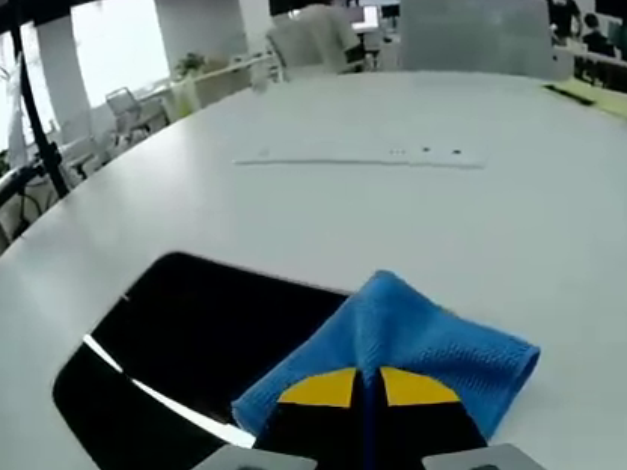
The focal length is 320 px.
**Question:** Estimate how far the point at [318, 280] lies from the point at [130, 8] in the physical scene. [millimetres]
**Answer:** 5805 millimetres

**Question:** What depth would a depth sensor at the camera report for the point at [573, 24], in millimetres?
**Answer:** 2124 millimetres

**Question:** camera to the point at [281, 178] distance pls
[millimetres]
**Answer:** 325 millimetres

**Question:** Distance from camera: which is greater, the point at [130, 8] or the point at [422, 344]?
**Answer:** the point at [130, 8]

